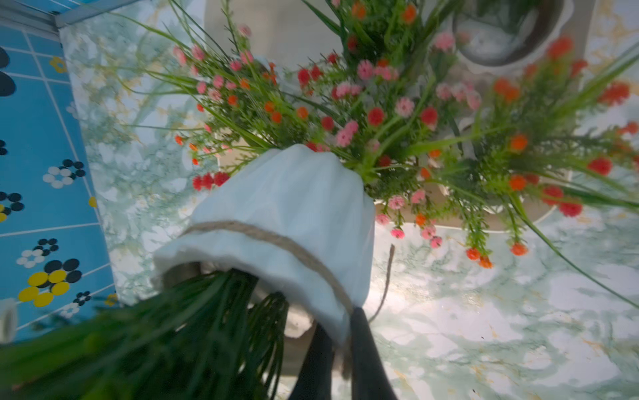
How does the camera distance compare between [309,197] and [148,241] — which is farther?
[148,241]

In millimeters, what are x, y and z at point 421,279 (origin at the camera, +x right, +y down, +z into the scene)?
(140, 101, 301)

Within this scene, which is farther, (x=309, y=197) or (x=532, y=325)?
(x=532, y=325)

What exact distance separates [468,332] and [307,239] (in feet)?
1.071

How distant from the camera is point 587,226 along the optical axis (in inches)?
9.07

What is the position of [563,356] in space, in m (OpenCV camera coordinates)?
(0.297, 0.177, 0.259)

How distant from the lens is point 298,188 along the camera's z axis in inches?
3.94

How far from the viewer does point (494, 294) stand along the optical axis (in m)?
0.273

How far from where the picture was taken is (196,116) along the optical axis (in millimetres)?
376

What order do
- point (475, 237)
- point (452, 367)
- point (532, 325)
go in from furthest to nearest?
1. point (452, 367)
2. point (532, 325)
3. point (475, 237)

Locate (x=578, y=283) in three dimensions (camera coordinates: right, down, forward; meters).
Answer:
(0.295, 0.089, 0.242)

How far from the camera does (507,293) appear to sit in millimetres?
268

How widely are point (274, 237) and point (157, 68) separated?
1.476ft

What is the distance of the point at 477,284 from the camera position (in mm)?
278

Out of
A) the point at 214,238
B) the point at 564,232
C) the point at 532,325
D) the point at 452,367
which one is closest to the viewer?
the point at 214,238

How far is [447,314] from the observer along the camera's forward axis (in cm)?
29.7

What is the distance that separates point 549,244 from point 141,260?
0.680 m

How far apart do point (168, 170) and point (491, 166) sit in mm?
476

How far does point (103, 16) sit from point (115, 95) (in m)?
0.121

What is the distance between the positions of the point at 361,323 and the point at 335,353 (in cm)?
1.3

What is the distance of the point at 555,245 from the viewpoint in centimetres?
24.3

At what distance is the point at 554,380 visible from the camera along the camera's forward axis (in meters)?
0.268
